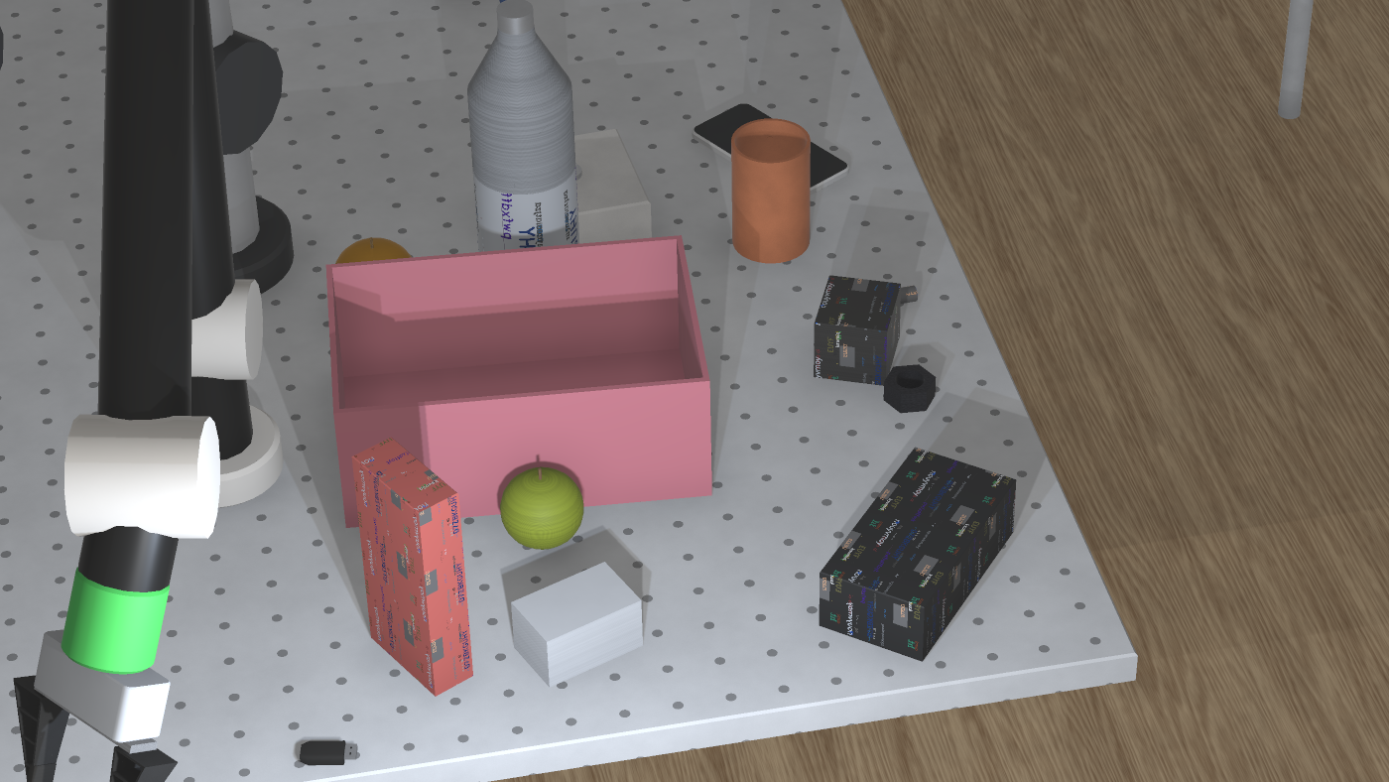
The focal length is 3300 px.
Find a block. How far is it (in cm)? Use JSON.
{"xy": [576, 624], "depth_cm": 252.2}
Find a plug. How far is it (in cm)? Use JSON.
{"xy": [327, 752], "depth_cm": 247.1}
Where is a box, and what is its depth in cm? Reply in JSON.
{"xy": [414, 565], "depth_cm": 245.9}
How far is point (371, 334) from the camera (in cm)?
281.3
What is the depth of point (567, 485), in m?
2.64
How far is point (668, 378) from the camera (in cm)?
282.8
